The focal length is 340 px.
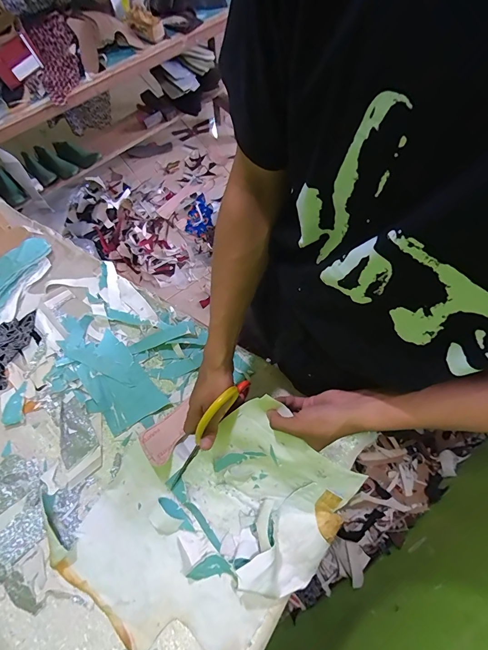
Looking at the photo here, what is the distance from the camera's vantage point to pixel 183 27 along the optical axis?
122.9 cm

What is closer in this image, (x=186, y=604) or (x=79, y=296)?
(x=186, y=604)

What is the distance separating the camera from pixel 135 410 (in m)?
0.630

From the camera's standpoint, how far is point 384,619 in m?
0.787

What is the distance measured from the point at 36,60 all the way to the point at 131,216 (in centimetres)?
69.2

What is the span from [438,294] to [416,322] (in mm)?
42

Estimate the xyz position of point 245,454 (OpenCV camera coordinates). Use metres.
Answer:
(0.002, 0.194, 0.514)

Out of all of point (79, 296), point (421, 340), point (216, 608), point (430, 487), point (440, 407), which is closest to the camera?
point (421, 340)

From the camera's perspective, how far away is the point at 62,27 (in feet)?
3.595

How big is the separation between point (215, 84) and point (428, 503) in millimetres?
1915

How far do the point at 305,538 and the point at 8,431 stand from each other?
0.538 metres

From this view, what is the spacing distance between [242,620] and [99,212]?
1682 mm

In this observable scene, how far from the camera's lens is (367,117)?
0.220 meters

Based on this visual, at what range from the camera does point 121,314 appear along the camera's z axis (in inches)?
27.16

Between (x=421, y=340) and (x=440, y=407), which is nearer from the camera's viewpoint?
(x=421, y=340)

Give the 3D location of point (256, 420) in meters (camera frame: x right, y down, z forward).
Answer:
(0.018, 0.137, 0.491)

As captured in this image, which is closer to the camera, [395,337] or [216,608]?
[395,337]

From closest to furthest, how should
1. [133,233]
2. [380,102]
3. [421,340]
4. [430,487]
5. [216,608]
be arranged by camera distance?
[380,102] → [421,340] → [216,608] → [430,487] → [133,233]

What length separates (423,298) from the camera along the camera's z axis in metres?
0.285

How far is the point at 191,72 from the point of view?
1503 millimetres

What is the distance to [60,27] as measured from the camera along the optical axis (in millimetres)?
1094

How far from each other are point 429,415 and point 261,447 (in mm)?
225

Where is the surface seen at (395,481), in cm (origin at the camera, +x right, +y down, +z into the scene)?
(51.9, 53.7, 117.2)
